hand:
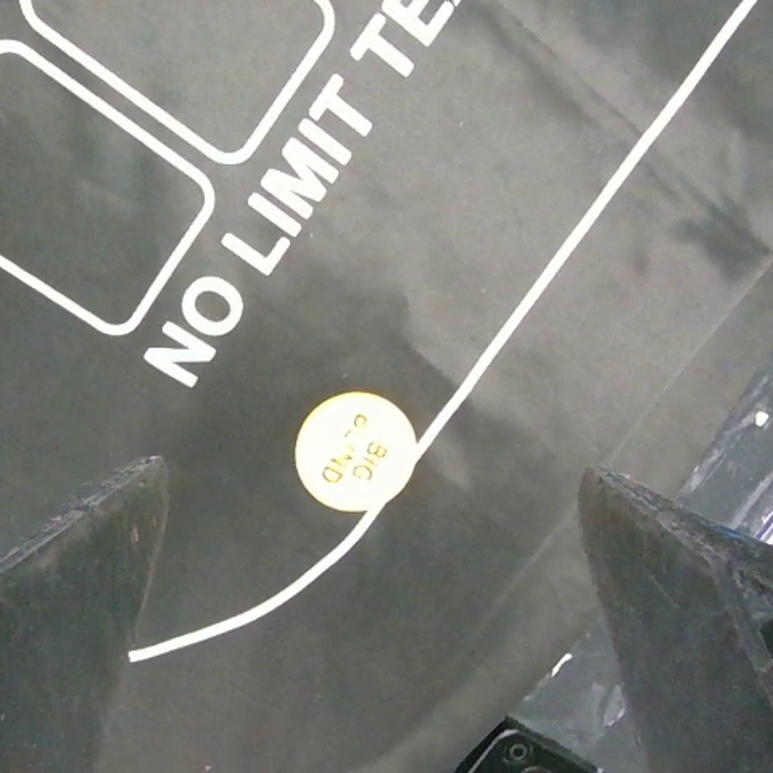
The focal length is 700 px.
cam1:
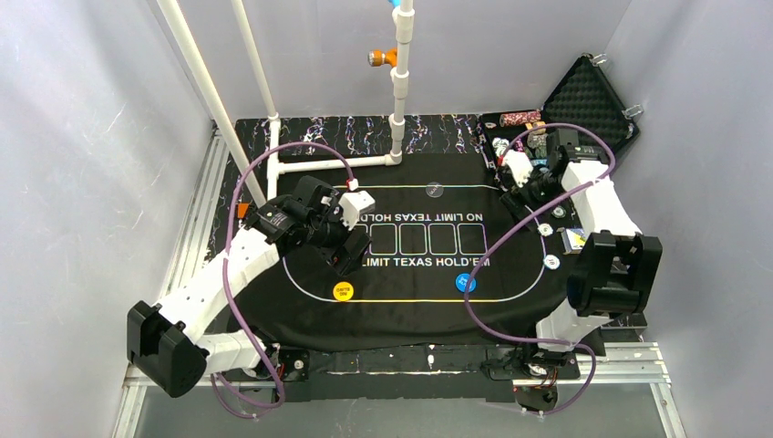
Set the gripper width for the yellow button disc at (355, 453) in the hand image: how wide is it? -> The true width of the yellow button disc at (355, 453) in the hand image is 2.0 inches.
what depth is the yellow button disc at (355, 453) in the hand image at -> The distance from the camera to the yellow button disc at (355, 453) in the hand image comes out to 11.6 inches.
